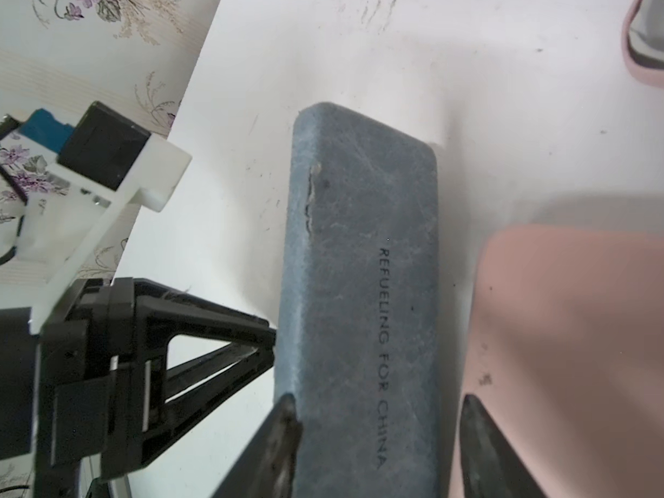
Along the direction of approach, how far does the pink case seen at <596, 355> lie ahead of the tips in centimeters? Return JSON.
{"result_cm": 1.3}
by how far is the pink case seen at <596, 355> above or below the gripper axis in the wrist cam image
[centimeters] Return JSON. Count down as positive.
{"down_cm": -0.6}
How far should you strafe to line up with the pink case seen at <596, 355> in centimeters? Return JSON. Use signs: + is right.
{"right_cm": 6.5}
